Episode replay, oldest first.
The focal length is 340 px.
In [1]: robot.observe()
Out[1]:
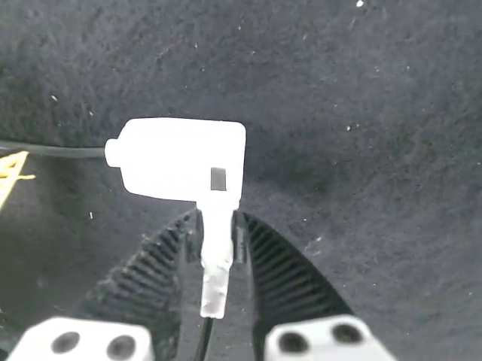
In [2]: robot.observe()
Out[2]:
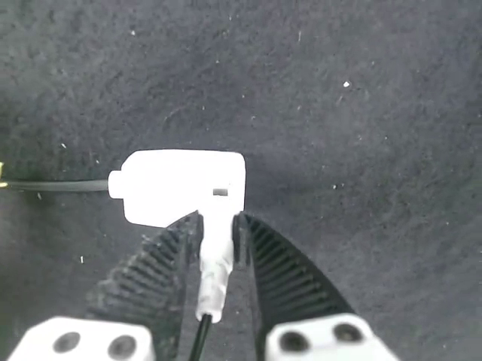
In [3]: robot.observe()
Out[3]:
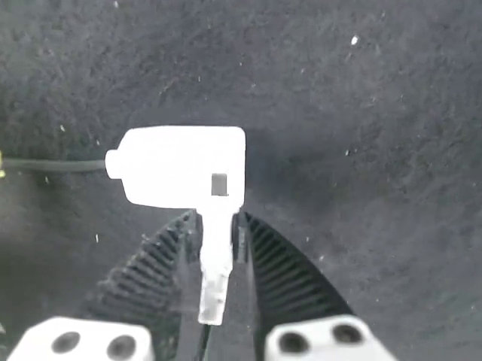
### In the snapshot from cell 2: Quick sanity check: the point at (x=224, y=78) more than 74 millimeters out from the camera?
yep

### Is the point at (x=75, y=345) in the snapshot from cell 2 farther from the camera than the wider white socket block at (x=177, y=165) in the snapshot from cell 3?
nope

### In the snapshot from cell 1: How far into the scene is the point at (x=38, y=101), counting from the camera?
approximately 134 millimeters

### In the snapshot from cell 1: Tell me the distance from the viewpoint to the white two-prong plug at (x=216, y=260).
approximately 128 millimeters

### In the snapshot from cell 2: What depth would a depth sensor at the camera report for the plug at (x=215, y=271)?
approximately 123 millimeters

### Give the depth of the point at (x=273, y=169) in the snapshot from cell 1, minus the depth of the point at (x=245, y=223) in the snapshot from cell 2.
20 millimeters

